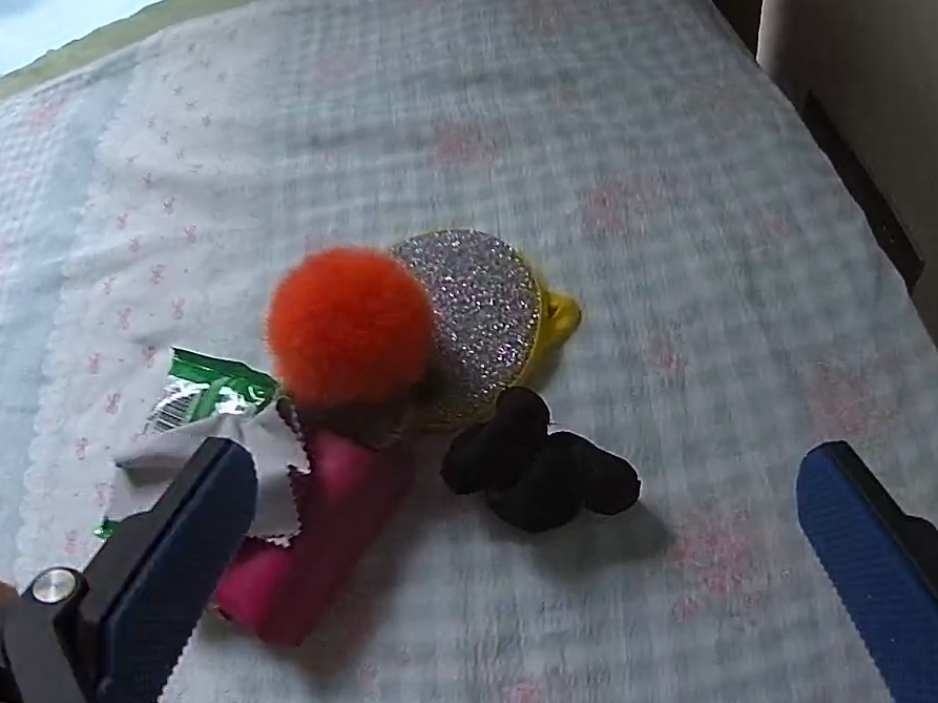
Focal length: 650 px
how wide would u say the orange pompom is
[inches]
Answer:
2.8
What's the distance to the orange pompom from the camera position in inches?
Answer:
10.0
